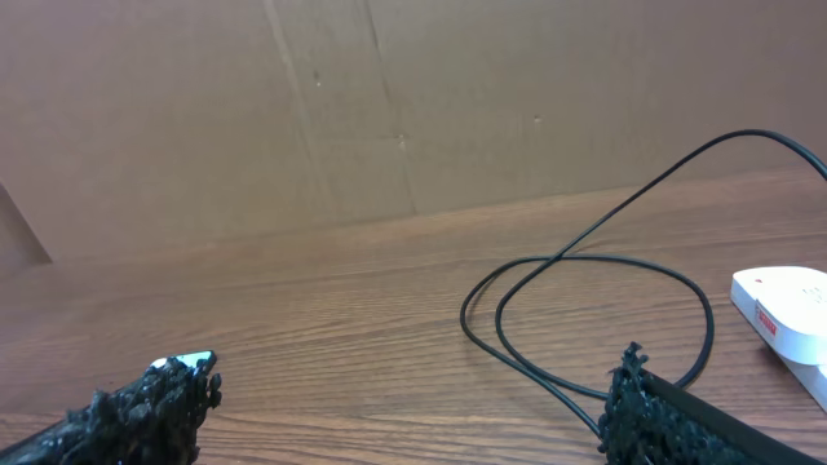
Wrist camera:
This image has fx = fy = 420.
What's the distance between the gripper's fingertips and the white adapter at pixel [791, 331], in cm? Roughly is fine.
27 centimetres

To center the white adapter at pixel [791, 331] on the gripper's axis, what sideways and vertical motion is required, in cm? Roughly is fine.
right 23 centimetres and down 9 centimetres

